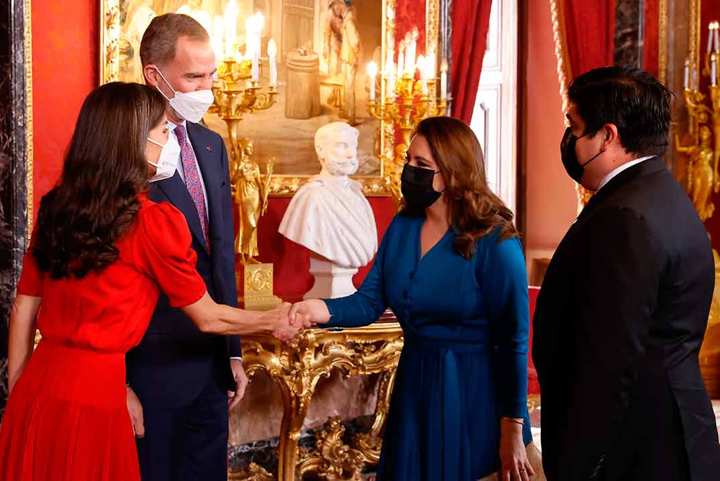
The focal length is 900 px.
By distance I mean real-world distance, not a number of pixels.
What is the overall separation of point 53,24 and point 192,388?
87.6 inches

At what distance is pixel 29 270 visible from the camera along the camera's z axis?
244 cm

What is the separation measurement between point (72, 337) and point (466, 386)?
1.13 meters

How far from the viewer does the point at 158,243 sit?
90.6 inches

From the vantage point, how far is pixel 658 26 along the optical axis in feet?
22.1

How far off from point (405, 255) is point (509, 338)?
43cm

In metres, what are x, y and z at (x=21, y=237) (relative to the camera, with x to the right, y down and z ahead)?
(-1.40, -0.01, 3.70)

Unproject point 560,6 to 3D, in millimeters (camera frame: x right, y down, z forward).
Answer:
(1504, -1753, 6723)

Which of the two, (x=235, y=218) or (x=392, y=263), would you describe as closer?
(x=392, y=263)

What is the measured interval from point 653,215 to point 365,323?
4.11 ft

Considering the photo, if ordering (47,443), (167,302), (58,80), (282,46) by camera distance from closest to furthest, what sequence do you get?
1. (47,443)
2. (167,302)
3. (58,80)
4. (282,46)

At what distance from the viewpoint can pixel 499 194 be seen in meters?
7.46

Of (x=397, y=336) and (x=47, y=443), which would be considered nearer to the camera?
(x=47, y=443)

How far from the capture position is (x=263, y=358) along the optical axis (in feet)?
13.9

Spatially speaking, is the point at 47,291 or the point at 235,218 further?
the point at 235,218

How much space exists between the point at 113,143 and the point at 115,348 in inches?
20.9

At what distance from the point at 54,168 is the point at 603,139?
2.89 metres

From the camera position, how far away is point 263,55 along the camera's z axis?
15.9ft

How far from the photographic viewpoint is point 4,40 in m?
3.63

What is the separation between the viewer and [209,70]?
3025mm

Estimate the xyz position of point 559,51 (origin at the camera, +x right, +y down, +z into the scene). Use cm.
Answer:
(150, -142, 673)

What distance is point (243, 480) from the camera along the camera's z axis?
478 cm

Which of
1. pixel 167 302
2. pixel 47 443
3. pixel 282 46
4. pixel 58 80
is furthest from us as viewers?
pixel 282 46
